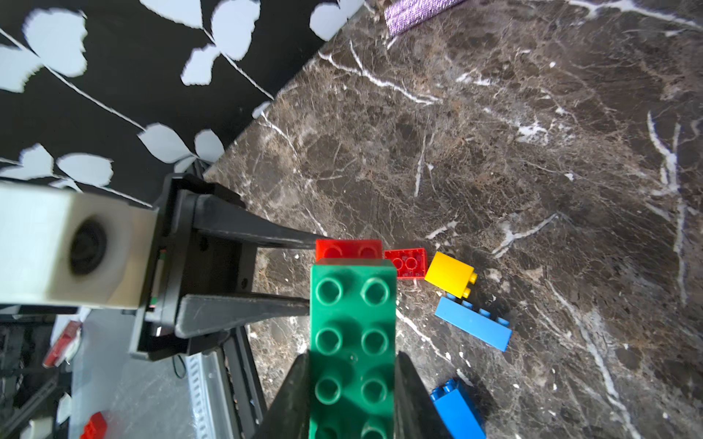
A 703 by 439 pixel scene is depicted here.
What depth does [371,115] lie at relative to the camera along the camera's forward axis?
1.283ft

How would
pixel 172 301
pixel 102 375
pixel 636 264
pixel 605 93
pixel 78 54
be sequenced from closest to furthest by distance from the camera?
1. pixel 172 301
2. pixel 636 264
3. pixel 605 93
4. pixel 78 54
5. pixel 102 375

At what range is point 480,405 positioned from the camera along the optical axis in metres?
0.238

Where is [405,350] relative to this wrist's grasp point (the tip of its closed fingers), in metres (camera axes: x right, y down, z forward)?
(0.065, 0.082, 0.185)

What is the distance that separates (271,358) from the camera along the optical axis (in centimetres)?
35.4

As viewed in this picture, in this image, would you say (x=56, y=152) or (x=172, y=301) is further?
(x=56, y=152)

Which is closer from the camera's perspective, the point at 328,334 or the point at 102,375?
the point at 328,334

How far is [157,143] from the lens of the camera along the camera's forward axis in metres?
0.531

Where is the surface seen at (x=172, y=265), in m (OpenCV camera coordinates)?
(-0.099, 0.021, 0.138)

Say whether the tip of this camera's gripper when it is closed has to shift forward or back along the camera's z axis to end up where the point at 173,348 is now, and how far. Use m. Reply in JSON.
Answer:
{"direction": "forward", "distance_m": 0.050}

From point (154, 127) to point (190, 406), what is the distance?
495 millimetres

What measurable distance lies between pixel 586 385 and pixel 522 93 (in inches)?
11.46

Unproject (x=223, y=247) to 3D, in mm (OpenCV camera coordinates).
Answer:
(-85, 14, 169)

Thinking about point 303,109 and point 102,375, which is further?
point 102,375

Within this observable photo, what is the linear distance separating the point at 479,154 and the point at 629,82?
14.9 centimetres

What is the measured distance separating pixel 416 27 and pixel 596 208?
1.150 ft

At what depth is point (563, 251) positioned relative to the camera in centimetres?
24.2

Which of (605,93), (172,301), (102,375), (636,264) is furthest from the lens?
(102,375)

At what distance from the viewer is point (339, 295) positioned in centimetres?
8.9

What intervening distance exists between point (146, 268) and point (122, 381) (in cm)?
54.7

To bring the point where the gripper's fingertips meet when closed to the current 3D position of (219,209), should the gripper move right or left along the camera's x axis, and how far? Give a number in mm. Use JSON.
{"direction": "left", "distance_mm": 75}

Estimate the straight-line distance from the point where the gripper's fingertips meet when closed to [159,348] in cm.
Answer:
11.8

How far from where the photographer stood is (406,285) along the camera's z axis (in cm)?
29.9

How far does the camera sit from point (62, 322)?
62.2 cm

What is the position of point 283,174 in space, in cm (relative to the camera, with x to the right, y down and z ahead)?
(-11.5, -8.6, 44.3)

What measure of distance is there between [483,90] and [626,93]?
134 mm

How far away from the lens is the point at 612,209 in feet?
0.767
